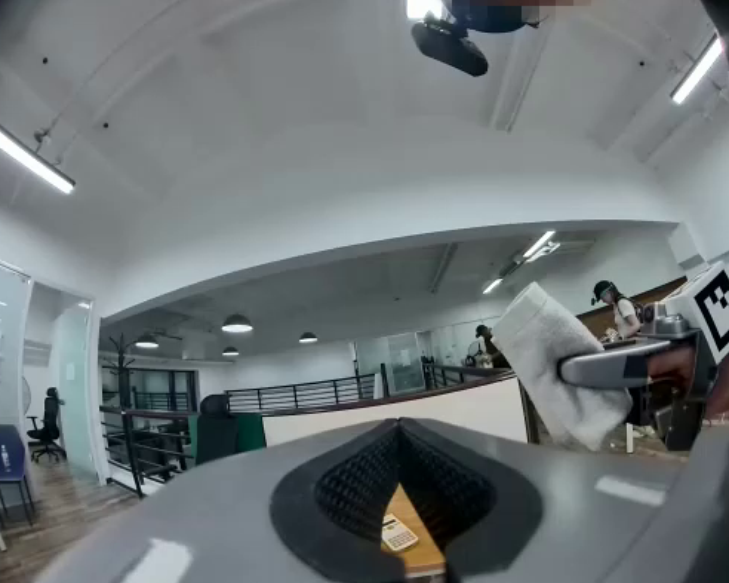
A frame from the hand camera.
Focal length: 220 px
Q1. Which one is more distant from the lens: the surface at (508, 227) or the surface at (319, 349)? Reply in plain English.
A1. The surface at (319, 349) is deeper.

Q2. how far past the surface at (587, 416) is the surface at (344, 290), depth-wise
Reply in plain English.
A2. Roughly 5.97 m farther from the camera.

Q3. What's the distance between the surface at (340, 312) and the surface at (508, 227)? Reply in plain English.
A3. It comes to 5.49 m.

Q4. What is the direct line distance between the surface at (563, 279) and the surface at (344, 290)? Reply in plain English.
A4. Approximately 5.97 m.

